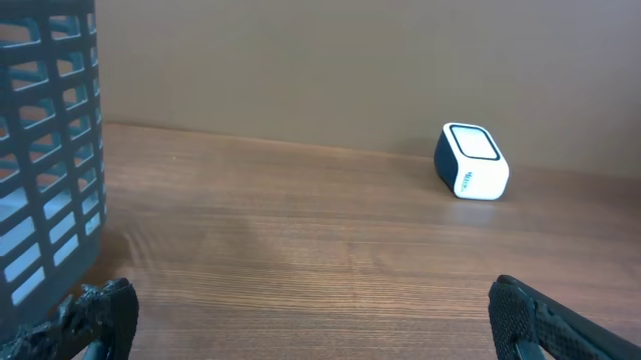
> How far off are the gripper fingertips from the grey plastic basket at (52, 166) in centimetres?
21.9
